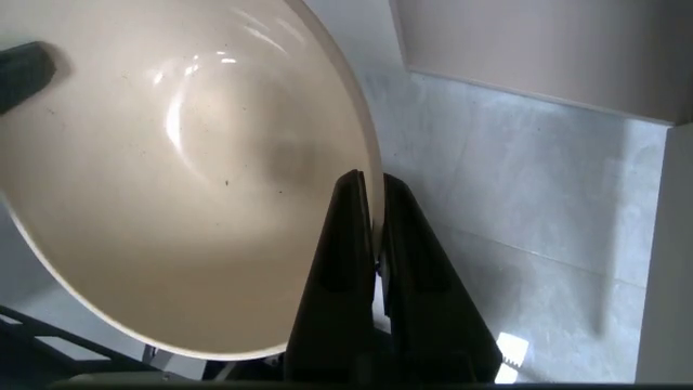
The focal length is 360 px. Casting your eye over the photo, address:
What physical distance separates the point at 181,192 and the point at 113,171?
30 mm

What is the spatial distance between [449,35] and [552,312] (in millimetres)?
535

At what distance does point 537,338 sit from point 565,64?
0.49 meters

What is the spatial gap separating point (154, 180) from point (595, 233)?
73.5cm

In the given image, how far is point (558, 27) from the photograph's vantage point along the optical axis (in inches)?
20.98

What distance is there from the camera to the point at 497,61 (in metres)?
0.56

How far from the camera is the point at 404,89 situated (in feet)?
2.38

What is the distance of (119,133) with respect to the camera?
6.32 inches

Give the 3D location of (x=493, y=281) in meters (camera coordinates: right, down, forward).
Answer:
(0.287, 0.171, 0.687)

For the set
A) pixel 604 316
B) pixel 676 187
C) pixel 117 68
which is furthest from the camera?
pixel 604 316

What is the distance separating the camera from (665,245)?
0.49 m

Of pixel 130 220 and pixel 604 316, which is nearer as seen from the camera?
pixel 130 220

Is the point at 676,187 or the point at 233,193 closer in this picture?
the point at 233,193

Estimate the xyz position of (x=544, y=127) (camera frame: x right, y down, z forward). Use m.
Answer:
(0.376, -0.124, 0.670)

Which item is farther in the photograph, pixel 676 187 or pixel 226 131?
pixel 676 187

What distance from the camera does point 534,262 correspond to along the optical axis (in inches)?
26.41

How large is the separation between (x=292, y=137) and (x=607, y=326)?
74.9 centimetres

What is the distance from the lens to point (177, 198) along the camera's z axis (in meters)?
0.17

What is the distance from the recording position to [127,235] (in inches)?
6.35

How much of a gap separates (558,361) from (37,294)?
0.90 m

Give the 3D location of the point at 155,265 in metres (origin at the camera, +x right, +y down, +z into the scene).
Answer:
(-0.086, 0.033, 0.160)

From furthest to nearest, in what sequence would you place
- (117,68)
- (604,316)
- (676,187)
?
(604,316) > (676,187) > (117,68)

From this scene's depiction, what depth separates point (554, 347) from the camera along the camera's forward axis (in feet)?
2.17
